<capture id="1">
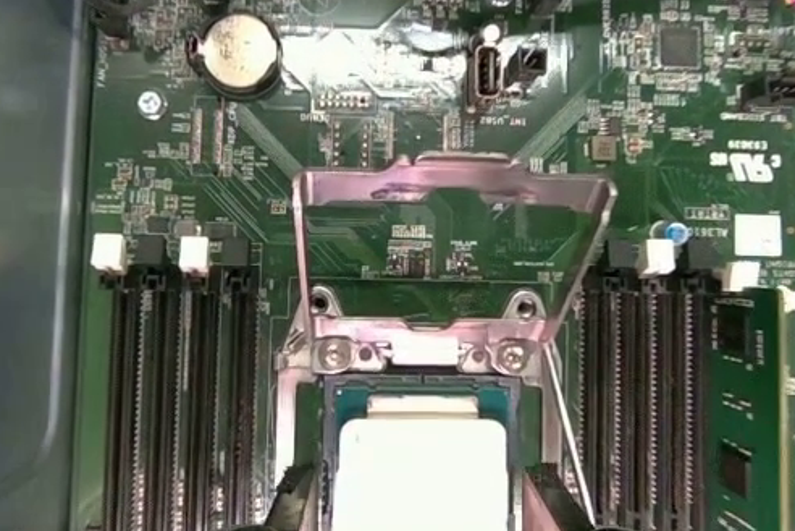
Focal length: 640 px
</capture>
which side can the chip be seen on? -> right
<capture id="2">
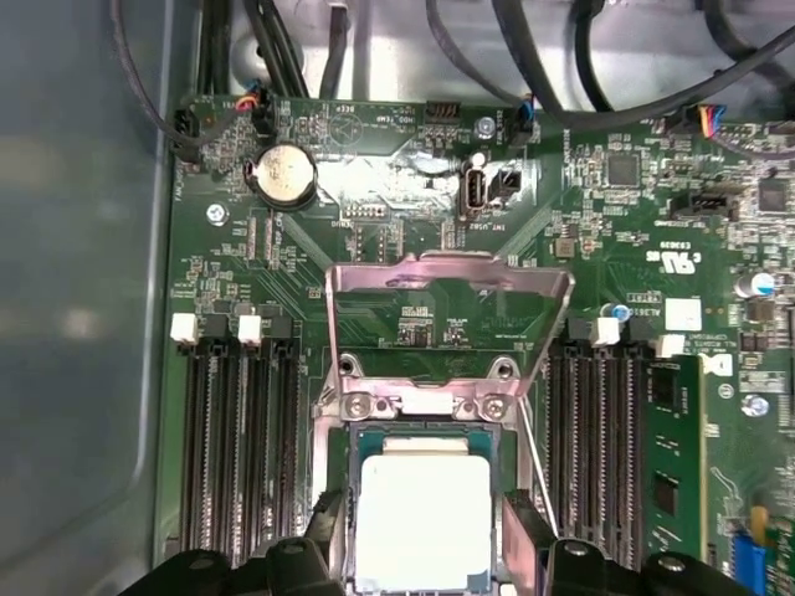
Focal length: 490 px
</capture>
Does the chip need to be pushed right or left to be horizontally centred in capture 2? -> left
